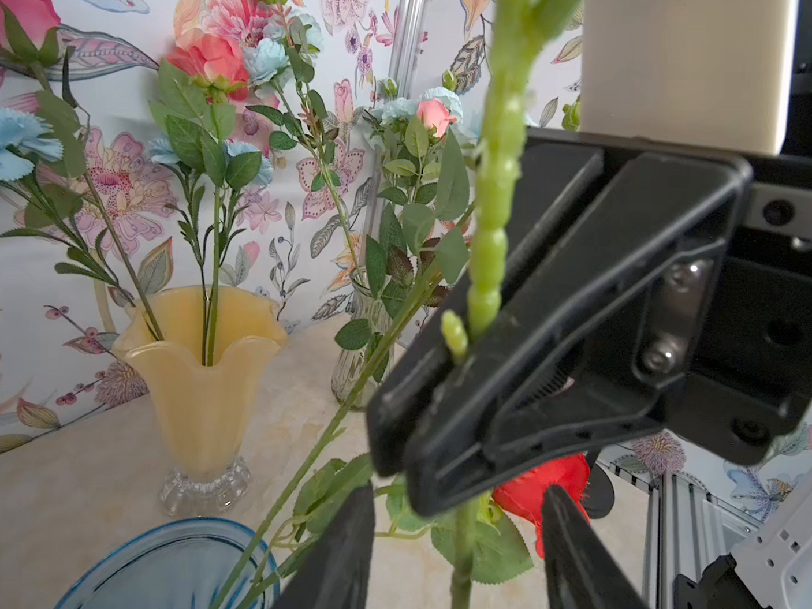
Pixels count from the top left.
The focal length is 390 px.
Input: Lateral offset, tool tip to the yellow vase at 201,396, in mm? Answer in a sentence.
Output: The lateral offset of the yellow vase at 201,396 from the gripper fingertips is 238 millimeters left.
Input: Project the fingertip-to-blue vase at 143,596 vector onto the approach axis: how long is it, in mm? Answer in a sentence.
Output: Along the tool axis, the blue vase at 143,596 sits beyond the tool tip by 56 millimeters.
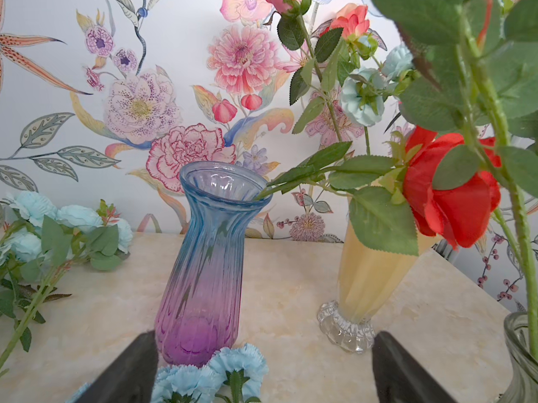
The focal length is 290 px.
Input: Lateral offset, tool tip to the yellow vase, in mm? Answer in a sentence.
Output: The lateral offset of the yellow vase from the gripper fingertips is 142 millimeters right.
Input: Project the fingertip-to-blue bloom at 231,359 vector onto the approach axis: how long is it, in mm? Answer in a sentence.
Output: Along the tool axis, the blue bloom at 231,359 sits beyond the tool tip by 135 millimeters.
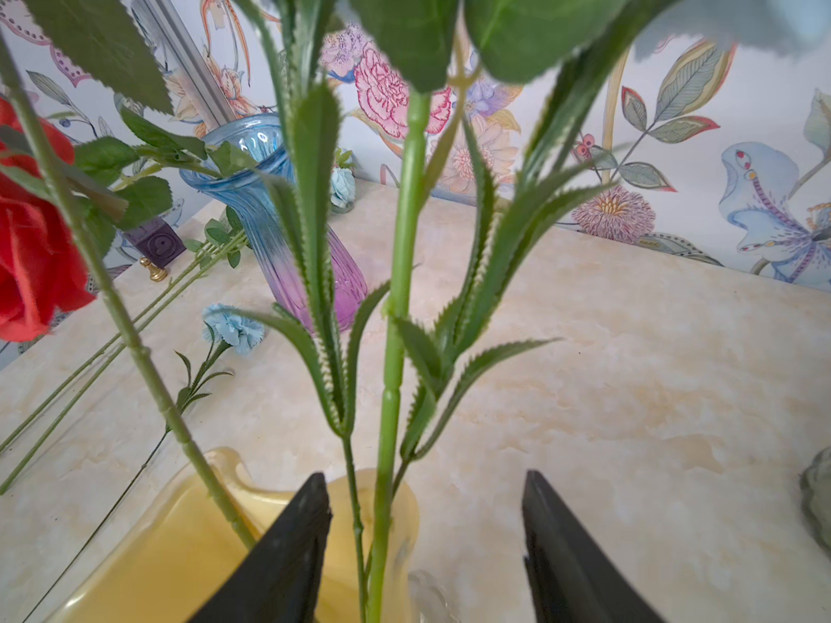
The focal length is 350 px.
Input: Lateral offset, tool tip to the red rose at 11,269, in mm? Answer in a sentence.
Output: The lateral offset of the red rose at 11,269 from the gripper fingertips is 137 millimeters left.
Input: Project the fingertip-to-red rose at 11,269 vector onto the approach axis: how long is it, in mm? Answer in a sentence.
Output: Along the tool axis, the red rose at 11,269 sits beyond the tool tip by 42 millimeters.
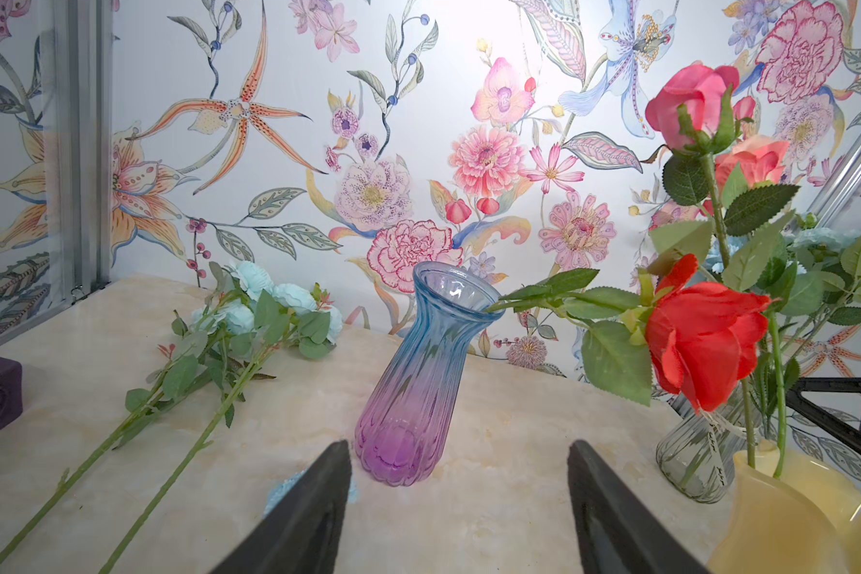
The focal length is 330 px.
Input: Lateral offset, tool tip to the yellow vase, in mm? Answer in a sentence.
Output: The lateral offset of the yellow vase from the gripper fingertips is 209 millimeters right.
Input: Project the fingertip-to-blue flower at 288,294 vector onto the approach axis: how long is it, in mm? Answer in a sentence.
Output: Along the tool axis, the blue flower at 288,294 sits beyond the tool tip by 316 millimeters.
